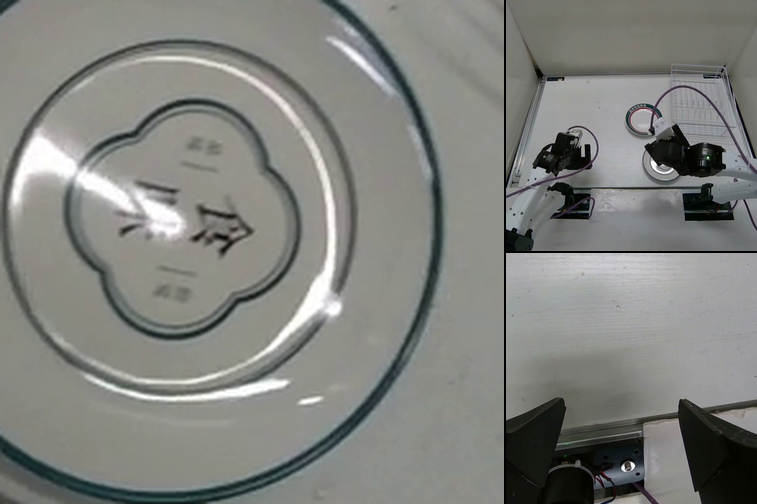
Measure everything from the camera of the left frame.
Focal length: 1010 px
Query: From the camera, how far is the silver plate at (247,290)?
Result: About 15.3 inches
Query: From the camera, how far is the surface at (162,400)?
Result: About 15.0 inches
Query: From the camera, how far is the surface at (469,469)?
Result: About 16.5 inches
